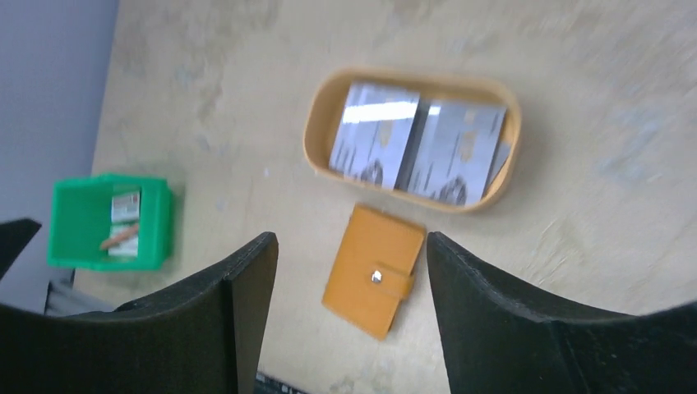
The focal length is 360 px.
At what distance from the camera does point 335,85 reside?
0.346 meters

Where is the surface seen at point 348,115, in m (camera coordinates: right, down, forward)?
(-0.006, -0.085, 0.346)

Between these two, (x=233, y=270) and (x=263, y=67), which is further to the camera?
(x=263, y=67)

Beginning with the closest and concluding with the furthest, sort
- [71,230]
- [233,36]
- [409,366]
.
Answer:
[409,366], [233,36], [71,230]

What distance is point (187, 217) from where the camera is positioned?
0.482 m

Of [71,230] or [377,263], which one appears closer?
[377,263]

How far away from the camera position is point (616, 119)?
0.261m

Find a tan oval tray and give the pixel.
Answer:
(316, 131)

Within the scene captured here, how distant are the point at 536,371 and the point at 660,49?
30.3cm

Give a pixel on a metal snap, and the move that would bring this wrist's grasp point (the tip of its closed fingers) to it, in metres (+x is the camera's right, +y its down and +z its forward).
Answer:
(376,277), offset (0.020, 0.051, 0.166)

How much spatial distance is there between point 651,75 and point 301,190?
31.6 centimetres

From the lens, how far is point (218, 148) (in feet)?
1.529

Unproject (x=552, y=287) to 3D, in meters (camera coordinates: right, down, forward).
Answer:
(0.151, 0.065, 0.271)

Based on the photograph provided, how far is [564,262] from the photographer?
269 millimetres

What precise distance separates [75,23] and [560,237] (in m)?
0.821

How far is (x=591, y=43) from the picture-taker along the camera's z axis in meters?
0.274

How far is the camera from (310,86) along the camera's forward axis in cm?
40.2

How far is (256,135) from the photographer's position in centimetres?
43.4

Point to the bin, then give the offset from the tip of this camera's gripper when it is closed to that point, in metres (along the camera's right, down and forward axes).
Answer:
(76,220), offset (-0.408, 0.010, 0.368)

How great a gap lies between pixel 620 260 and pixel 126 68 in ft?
2.375
